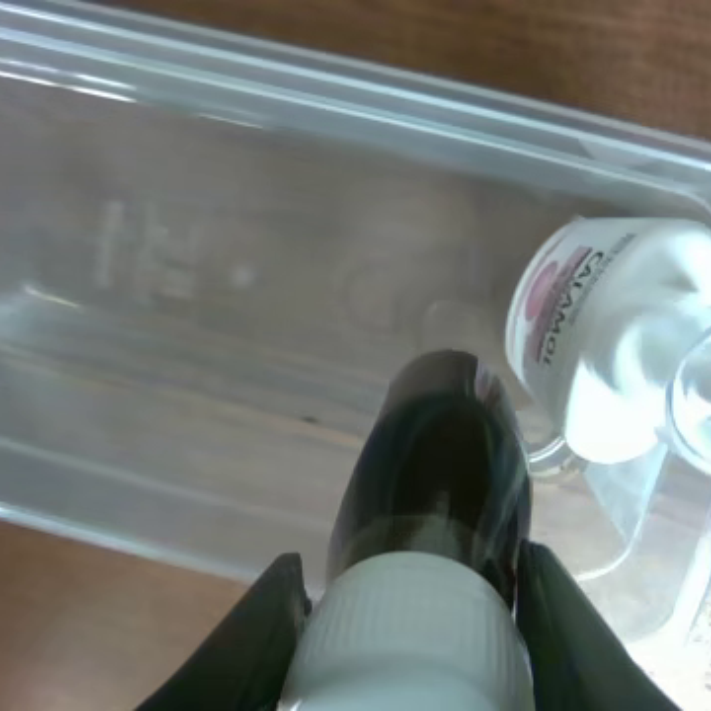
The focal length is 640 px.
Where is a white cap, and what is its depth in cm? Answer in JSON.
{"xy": [409, 644], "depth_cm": 7.0}
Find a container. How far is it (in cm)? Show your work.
Pixel: (133, 226)
Opposite edges: (201, 568), (313, 54)
Apparent span = √((313 - 201)² + (568 - 54)²) = 526 px
Physical span ≈ 22.1 cm
Distance = focal length · physical span / apparent span = 640 · 22.1 / 526 = 26.9 cm
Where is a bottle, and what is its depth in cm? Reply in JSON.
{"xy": [654, 364], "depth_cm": 12.8}
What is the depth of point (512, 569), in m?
0.091
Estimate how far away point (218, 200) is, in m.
0.255
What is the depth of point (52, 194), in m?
0.261
